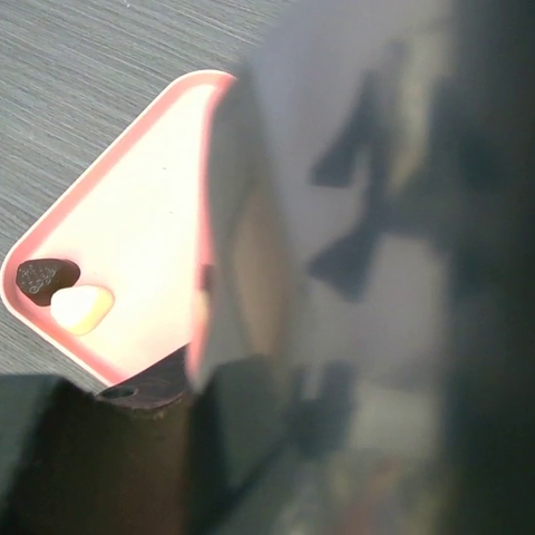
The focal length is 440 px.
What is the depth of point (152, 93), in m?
0.34
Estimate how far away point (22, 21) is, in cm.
36.5
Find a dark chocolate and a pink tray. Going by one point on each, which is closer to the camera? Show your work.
Dark chocolate: at (42, 278), depth: about 26.3 cm
Pink tray: at (126, 220), depth: about 29.3 cm
Comparison: 26.3 < 29.3
Closer: dark chocolate
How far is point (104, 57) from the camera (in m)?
0.35
